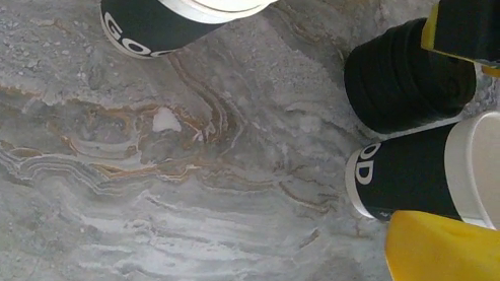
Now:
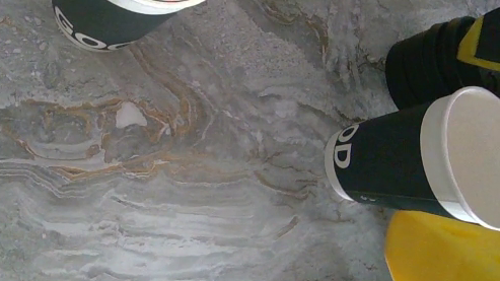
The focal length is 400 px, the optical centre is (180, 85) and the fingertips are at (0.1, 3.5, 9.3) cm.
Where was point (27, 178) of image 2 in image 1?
[70, 173]
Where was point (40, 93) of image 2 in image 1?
[84, 94]
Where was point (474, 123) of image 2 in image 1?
[496, 146]
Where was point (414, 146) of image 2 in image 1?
[437, 166]
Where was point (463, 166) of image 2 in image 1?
[487, 186]
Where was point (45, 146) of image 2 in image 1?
[86, 144]
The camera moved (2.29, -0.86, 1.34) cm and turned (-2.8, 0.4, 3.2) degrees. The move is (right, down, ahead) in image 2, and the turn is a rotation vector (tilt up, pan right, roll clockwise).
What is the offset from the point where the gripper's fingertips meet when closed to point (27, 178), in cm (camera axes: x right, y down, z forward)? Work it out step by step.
In image 1: (70, 173)
Lens distortion: small
With the camera's turn undone = (70, 173) rotated by (2.8, -0.4, -3.2) degrees = (73, 159)
Shift in x = 73 - 27 = 46 px
Pixels from centre = 73 - 180 = -107 px
Depth = (focal length * move right - pixels from centre * move ahead) / shift = (400 * 2.29 - (-107) * 1.34) / 46 = (916 - (-143.38)) / 46 = 1059.38 / 46 = 23.0 cm
Right of the camera = (x - centre x) * depth / focal length = (27 - 180) * 23.0 / 400 = -8.8 cm
Down from the camera = (y - centre y) * depth / focal length = (178 - 85) * 23.0 / 400 = 5.3 cm
From the fingertips = (right, down, depth) - fingertips = (-8.8, 5.3, 23.0) - (0.1, 3.5, 9.3) = (-8.9, 1.8, 13.7) cm
Between the fingers? no
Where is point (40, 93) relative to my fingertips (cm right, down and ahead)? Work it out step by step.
In image 1: (84, 94)
Lens distortion: small
With the camera's turn undone = (84, 94) rotated by (2.8, -0.4, -3.2) degrees = (81, 80)
Shift in x = 81 - 40 = 41 px
Pixels from centre = 81 - 180 = -99 px
Depth = (focal length * move right - pixels from centre * move ahead) / shift = (400 * 2.29 - (-99) * 1.34) / 41 = (916 - (-132.66)) / 41 = 1048.66 / 41 = 25.6 cm
Right of the camera = (x - centre x) * depth / focal length = (40 - 180) * 25.6 / 400 = -9.0 cm
Down from the camera = (y - centre y) * depth / focal length = (93 - 85) * 25.6 / 400 = 0.5 cm
From the fingertips = (right, down, depth) - fingertips = (-9.0, 0.5, 25.6) - (0.1, 3.5, 9.3) = (-9.1, -3.0, 16.3) cm
Between the fingers? no
